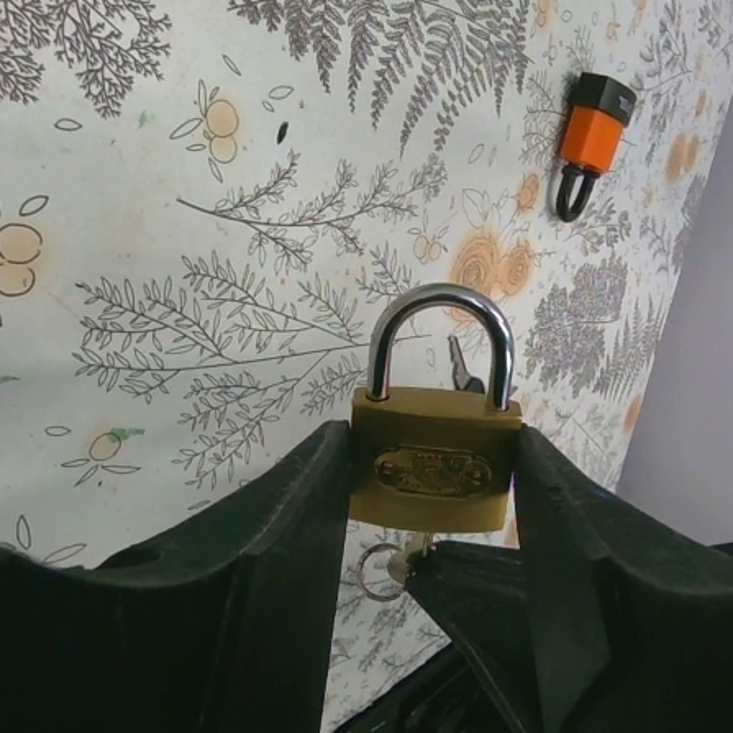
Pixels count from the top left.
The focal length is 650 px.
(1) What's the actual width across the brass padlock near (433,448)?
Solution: roughly 0.036m
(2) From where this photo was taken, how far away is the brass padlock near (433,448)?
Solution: roughly 0.138m
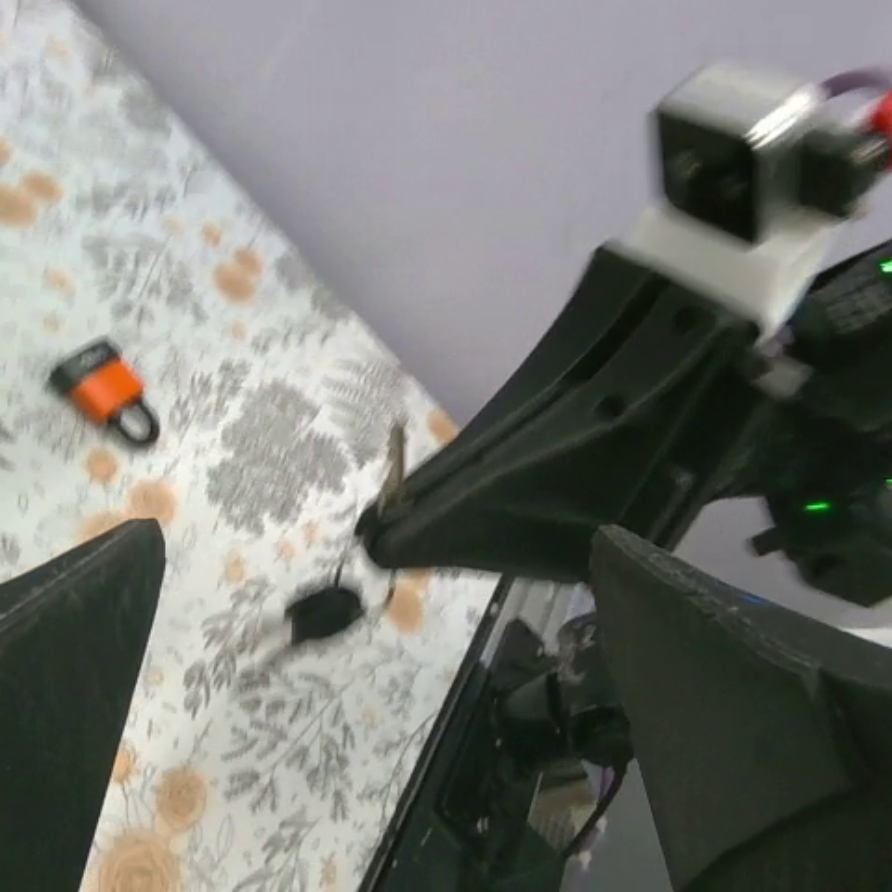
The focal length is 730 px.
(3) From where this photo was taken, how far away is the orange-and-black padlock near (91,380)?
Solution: roughly 0.449m
